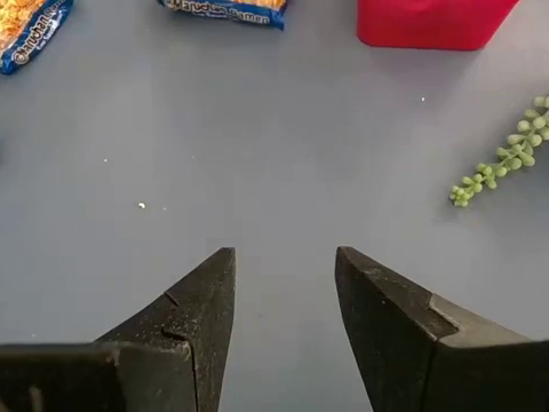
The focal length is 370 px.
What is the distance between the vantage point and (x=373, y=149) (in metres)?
0.28

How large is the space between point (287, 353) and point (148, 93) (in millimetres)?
244

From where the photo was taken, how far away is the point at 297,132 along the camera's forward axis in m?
0.29

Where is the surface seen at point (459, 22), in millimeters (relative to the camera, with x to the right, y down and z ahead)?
(146, -145, 299)

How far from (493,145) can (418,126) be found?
54mm

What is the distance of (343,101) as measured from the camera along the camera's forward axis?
11.99 inches

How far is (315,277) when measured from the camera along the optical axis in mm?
236

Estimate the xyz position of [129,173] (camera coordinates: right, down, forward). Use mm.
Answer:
(-112, -25, 283)

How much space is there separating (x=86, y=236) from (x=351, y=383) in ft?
0.65

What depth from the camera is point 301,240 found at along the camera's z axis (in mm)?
249

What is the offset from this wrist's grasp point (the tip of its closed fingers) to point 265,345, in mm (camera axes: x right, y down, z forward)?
(-11, 63, 109)

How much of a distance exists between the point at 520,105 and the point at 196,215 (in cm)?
26.0

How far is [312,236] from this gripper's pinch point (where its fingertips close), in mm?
142

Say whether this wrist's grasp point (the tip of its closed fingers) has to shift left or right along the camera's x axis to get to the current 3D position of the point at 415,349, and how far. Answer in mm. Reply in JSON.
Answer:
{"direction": "right", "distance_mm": 19}

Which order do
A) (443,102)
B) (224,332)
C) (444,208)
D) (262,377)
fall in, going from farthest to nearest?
(443,102) → (444,208) → (262,377) → (224,332)

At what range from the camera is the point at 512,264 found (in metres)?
0.23

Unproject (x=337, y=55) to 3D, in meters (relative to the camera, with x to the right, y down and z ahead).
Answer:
(0.056, -0.133, 0.331)

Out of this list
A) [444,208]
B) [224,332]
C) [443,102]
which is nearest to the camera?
[224,332]

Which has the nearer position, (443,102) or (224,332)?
(224,332)

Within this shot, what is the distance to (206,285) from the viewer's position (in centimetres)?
7.9

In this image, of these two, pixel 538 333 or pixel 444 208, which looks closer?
pixel 538 333

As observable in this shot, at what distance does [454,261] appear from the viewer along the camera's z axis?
0.777ft

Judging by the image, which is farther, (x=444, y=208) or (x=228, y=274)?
(x=444, y=208)

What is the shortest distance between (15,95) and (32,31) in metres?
0.07

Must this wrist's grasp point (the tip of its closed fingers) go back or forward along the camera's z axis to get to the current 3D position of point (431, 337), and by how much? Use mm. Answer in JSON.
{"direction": "back", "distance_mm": 48}

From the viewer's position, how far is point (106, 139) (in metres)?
0.30

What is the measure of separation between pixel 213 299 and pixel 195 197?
202 mm
